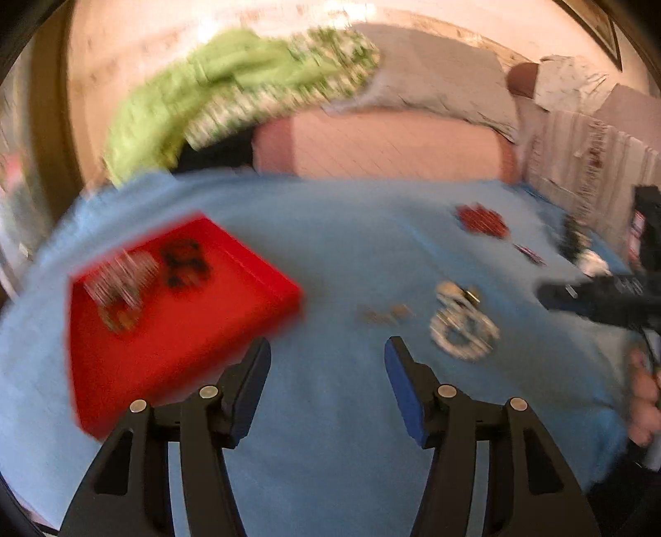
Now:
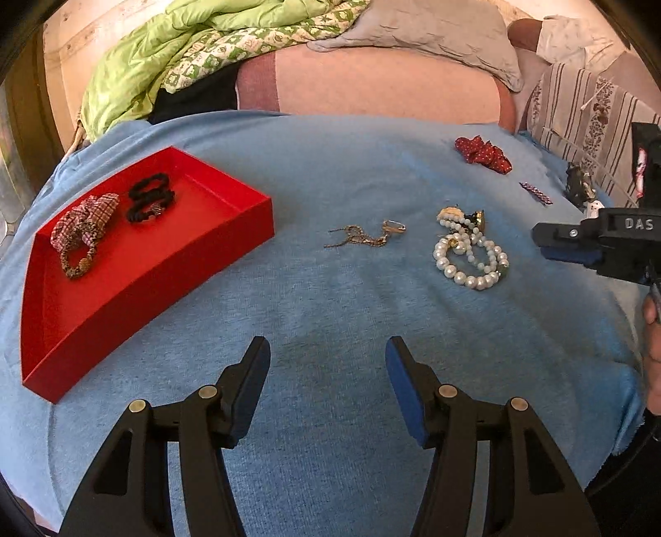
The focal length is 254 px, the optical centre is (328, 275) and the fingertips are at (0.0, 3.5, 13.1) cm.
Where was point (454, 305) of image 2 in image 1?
[449, 376]
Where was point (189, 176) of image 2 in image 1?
[221, 247]
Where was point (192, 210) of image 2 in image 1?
[227, 283]
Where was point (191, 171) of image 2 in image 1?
[222, 242]
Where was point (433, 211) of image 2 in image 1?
[435, 288]
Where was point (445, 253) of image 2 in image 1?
[443, 330]
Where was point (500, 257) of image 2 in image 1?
[493, 331]
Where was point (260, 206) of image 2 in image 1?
[292, 294]
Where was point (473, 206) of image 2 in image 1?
[470, 280]
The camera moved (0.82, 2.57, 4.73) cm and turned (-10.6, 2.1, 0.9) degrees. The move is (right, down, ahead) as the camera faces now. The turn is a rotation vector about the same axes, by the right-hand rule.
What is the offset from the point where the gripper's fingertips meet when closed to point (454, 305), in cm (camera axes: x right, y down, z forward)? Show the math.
In image 1: (449, 376)
Lens distortion: too large to triangulate
Depth ~ 15.5 cm
Right of the camera ~ 8.4 cm
Down from the camera ~ 2.0 cm
Offset = (right, down, depth) - fingertips = (8.4, 2.0, 15.5) - (0.0, 3.5, 13.1) = (8.4, -1.5, 2.4) cm
Is that point where the fingertips would close? no
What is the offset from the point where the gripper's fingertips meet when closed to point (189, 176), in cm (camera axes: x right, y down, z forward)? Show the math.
In image 1: (221, 247)
Lens distortion: too large to triangulate
Depth ~ 26.4 cm
Right of the camera ~ -17.3 cm
Down from the camera ~ -12.3 cm
Offset = (right, down, depth) - fingertips = (-17.3, -12.3, 26.4) - (0.0, 3.5, 13.1) = (-17.3, -15.8, 13.3) cm
Is that point where the fingertips would close? no
